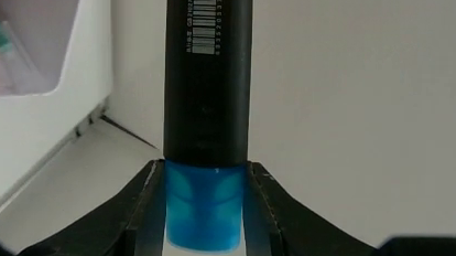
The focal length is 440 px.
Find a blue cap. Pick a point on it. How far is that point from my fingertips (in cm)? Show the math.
Where the fingertips would meet: at (202, 163), depth ≈ 14.9 cm
Blue cap: at (204, 195), depth ≈ 12.6 cm
Ahead = object depth − fingertip depth = 12.6 − 14.9 = -2.3 cm
Right of the fingertips ≈ 0.1 cm
Down from the fingertips ≈ 0.6 cm
Total distance = √(ahead² + right² + down²) = √((-2.3)² + 0.1² + 0.6²) = 2.4 cm
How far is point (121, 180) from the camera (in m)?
0.69
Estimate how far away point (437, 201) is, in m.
0.43
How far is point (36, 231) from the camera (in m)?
0.63
